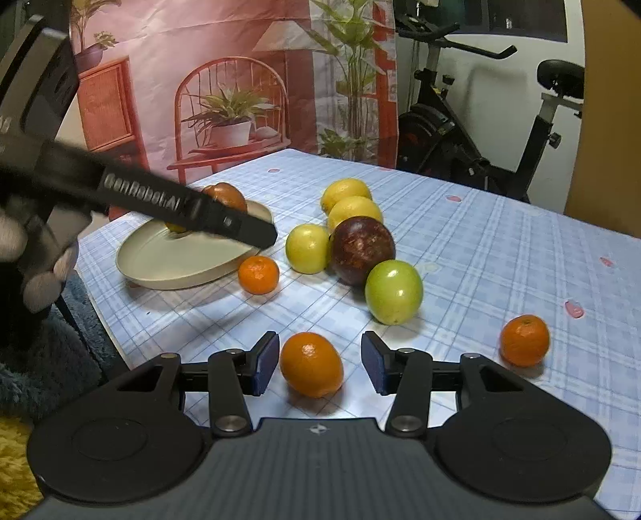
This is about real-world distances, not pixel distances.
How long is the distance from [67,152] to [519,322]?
0.879ft

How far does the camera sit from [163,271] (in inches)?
11.72

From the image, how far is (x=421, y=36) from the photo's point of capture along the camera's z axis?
2.905 ft

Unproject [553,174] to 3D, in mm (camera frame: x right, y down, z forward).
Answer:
(1059, -390, 974)

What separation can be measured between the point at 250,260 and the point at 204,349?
0.286 ft

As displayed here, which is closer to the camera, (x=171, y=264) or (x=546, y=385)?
(x=546, y=385)

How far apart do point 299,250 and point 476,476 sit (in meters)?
0.24

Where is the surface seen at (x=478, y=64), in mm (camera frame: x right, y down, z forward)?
(853, -1027, 1128)

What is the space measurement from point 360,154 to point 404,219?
1041mm

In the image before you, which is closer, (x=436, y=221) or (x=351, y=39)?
(x=436, y=221)

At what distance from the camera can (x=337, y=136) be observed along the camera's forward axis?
4.035ft

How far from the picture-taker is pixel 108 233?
42.7cm

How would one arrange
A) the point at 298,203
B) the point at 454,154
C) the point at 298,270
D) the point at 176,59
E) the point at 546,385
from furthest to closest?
the point at 454,154
the point at 176,59
the point at 298,203
the point at 298,270
the point at 546,385

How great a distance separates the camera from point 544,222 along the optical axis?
35.8cm

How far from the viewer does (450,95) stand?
1.38 m

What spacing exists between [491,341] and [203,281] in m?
0.25

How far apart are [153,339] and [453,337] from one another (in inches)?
9.50

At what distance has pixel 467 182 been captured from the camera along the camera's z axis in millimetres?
1120

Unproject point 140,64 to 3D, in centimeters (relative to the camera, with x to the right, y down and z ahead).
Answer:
(-60.5, -69.4, 75.2)

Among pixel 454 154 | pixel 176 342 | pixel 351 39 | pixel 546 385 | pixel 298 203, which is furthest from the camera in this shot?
pixel 454 154

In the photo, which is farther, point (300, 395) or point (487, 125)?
point (487, 125)

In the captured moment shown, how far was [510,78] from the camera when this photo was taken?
1.01 metres

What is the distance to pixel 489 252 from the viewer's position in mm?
301
